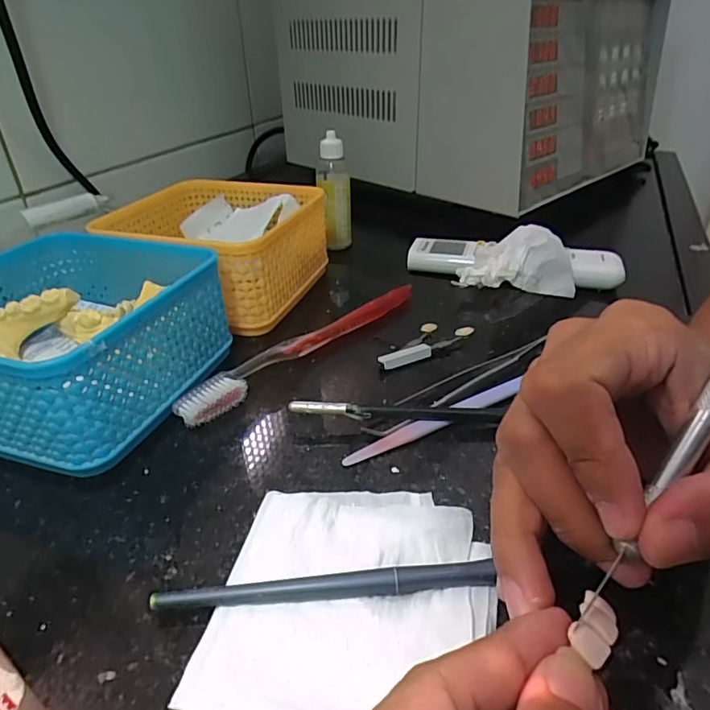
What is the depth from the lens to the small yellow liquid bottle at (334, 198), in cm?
49.3
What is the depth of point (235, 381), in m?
0.31
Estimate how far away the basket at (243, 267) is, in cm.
37.9
